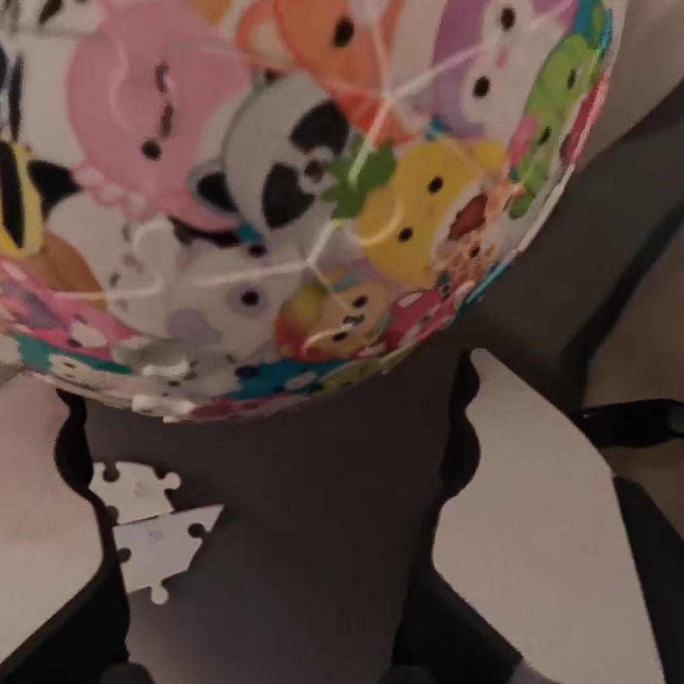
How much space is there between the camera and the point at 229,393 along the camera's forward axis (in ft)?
0.23

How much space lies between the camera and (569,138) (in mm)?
72

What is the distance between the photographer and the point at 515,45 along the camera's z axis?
5.5 centimetres

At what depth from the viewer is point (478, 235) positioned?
0.07 meters

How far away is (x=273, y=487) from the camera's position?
7.43 inches

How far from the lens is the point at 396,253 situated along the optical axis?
61mm

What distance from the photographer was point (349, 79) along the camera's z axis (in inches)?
1.88

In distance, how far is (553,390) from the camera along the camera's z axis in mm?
238
